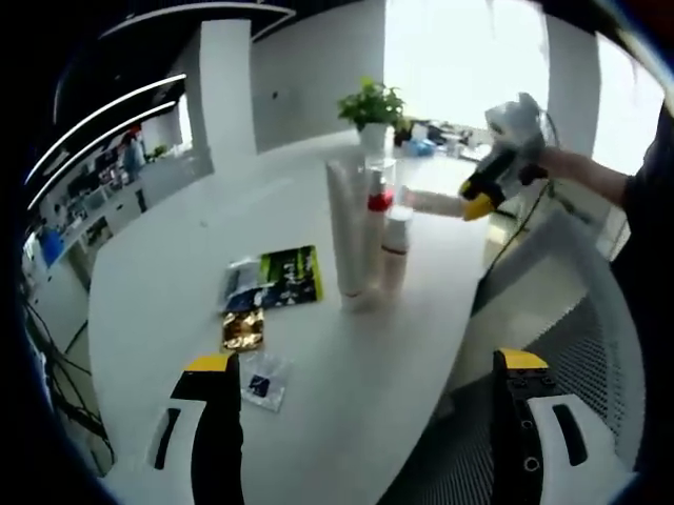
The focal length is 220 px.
To get to the potted plant in this view, which way must the gold packet slide, left or right? right
Is the width of the shorter bottle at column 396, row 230 smaller than 1cm? No.
To bring the shorter bottle to the gold packet, should the robot move it toward the left or the right side of the image? left
The potted plant doesn't move, so does the shorter bottle have to travel farther from the camera or closer to the camera to get to it? farther
